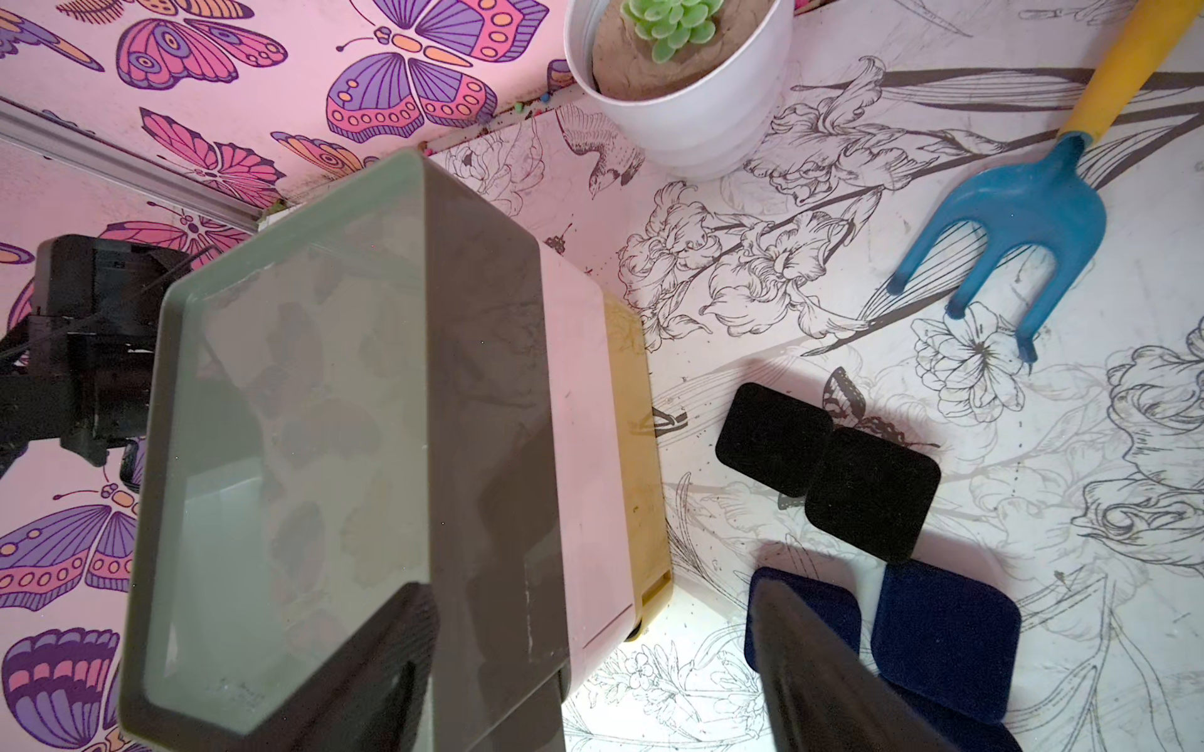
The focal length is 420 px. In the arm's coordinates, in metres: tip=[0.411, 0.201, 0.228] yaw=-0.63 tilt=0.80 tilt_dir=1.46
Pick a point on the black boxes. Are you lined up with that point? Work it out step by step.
Black boxes: at (774, 434)
Where the gripper would land if lowered straight down: (741, 514)
Offset right in the image ≈ 0.026 m
Offset up in the image ≈ 0.047 m
Image right, in the arm's axes = (cos(yaw), sin(yaw)) = (cos(-0.63), sin(-0.63)) = (0.808, -0.589)
Image up, in the arm's axes = (-sin(yaw), cos(yaw)) = (0.589, 0.808)
Move = offset right · image right + offset up · image up = 0.026 · (0.808, -0.589) + 0.047 · (0.589, 0.808) = (0.049, 0.023) m
New position = tip + move = (0.411, 0.201) + (0.049, 0.023) = (0.460, 0.224) m
Distance to move = √(0.049² + 0.023²) = 0.054 m
Lined up (within 0.02 m)? 0.054 ≥ 0.02, so no
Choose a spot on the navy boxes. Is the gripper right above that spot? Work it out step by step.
Navy boxes: at (945, 633)
Where the gripper would land if lowered straight down: (741, 514)
Offset right in the image ≈ 0.099 m
Offset up in the image ≈ -0.047 m
Image right, in the arm's axes = (cos(yaw), sin(yaw)) = (cos(-0.63), sin(-0.63)) = (0.808, -0.589)
Image up, in the arm's axes = (-sin(yaw), cos(yaw)) = (0.589, 0.808)
Move = offset right · image right + offset up · image up = 0.099 · (0.808, -0.589) + (-0.047) · (0.589, 0.808) = (0.052, -0.096) m
New position = tip + move = (0.411, 0.201) + (0.052, -0.096) = (0.463, 0.105) m
Distance to move = √(0.052² + (-0.096)²) = 0.109 m
Lined up (within 0.02 m)? 0.109 ≥ 0.02, so no
